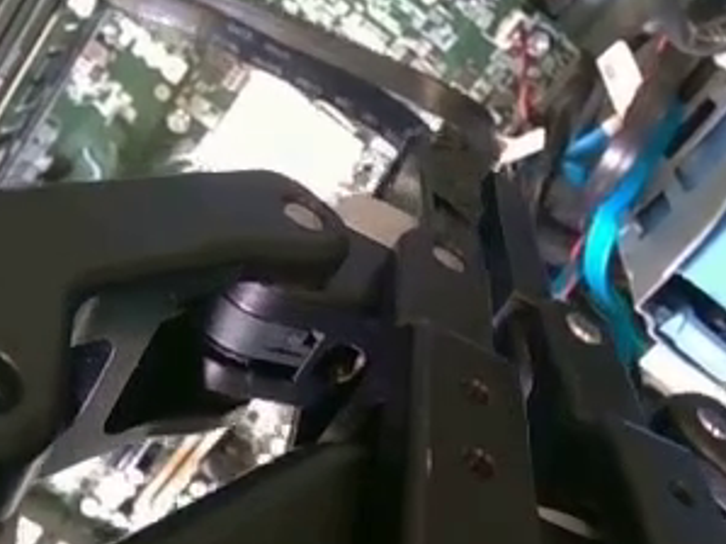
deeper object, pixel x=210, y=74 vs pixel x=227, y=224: pixel x=210, y=74
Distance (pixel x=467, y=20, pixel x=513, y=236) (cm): 19
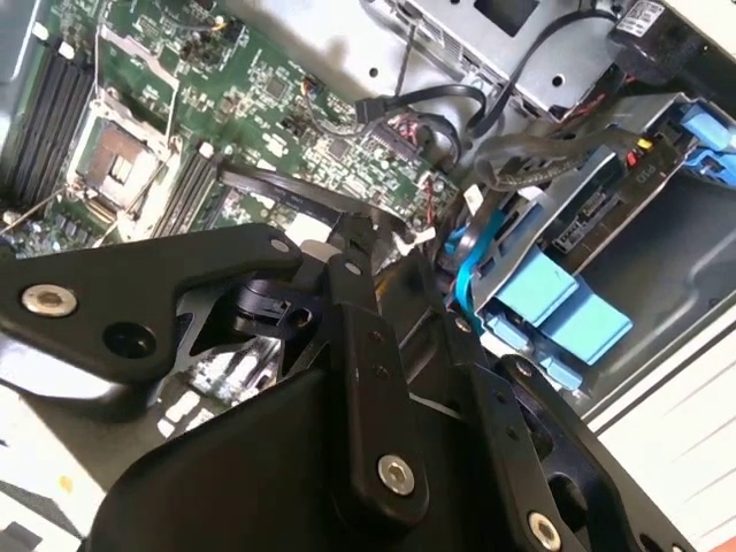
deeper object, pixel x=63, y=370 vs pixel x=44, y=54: pixel x=44, y=54
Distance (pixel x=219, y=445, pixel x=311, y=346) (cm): 4
